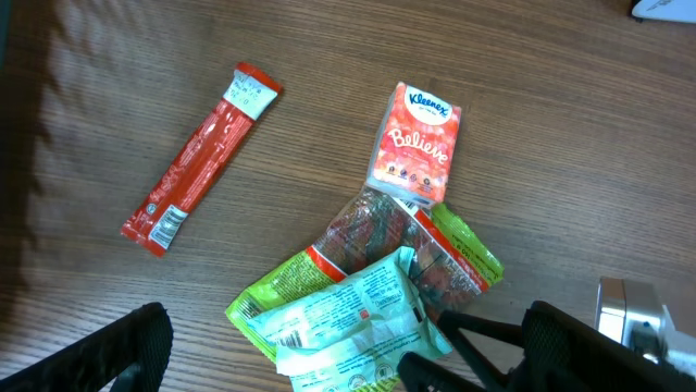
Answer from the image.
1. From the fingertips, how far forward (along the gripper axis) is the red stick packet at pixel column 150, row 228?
Counting only the direction the gripper points, the red stick packet at pixel column 150, row 228 is ahead of the jaw tips by 5.7 in.
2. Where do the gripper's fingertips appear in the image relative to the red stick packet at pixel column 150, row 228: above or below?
In the image, the gripper's fingertips are below the red stick packet at pixel column 150, row 228.
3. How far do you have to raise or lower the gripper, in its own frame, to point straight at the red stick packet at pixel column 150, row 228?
For the arm to point straight at the red stick packet at pixel column 150, row 228, its up/down shift in the gripper's own frame is 2.3 in down.
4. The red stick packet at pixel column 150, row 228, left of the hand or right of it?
With the gripper as reference, the red stick packet at pixel column 150, row 228 sits to the left.
